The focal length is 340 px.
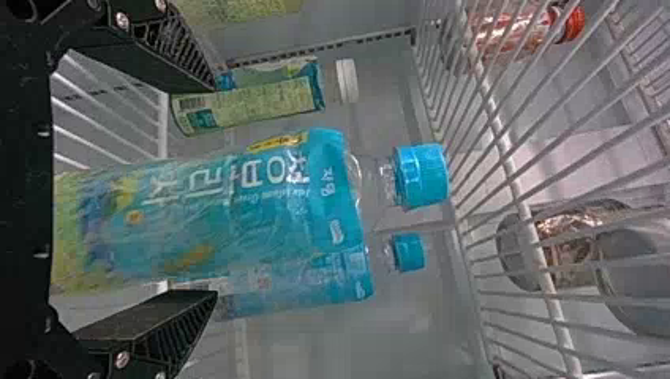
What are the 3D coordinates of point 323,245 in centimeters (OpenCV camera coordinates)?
(-0.8, 2.6, 15.3)

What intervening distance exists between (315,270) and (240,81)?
18.8 cm

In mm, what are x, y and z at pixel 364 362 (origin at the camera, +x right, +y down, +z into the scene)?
(28, 208, 406)

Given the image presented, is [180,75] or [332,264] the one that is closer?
[180,75]

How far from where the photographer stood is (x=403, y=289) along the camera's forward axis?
429mm

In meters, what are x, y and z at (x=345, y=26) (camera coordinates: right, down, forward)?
(0.007, -0.220, 0.464)

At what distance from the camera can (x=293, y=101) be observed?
0.319 m

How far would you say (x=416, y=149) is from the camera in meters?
0.166

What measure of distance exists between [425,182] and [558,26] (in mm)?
107

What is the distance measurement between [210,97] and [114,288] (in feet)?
0.672

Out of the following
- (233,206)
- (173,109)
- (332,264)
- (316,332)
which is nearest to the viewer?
(233,206)

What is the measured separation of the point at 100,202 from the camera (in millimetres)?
150

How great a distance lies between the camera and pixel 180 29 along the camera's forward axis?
5.77 inches

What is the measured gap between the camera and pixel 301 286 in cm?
26.3

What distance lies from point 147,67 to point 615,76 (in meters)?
0.595

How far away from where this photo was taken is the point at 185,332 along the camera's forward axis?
0.140 meters

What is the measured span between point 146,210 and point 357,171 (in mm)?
95

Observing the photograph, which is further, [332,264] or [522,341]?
[522,341]

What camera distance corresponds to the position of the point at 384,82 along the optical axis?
1.663 feet

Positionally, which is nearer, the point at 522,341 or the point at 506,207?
the point at 506,207

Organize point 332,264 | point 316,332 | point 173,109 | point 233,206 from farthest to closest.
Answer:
point 316,332 → point 173,109 → point 332,264 → point 233,206

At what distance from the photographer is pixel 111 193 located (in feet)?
0.499

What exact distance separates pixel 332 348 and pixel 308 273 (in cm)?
20.1
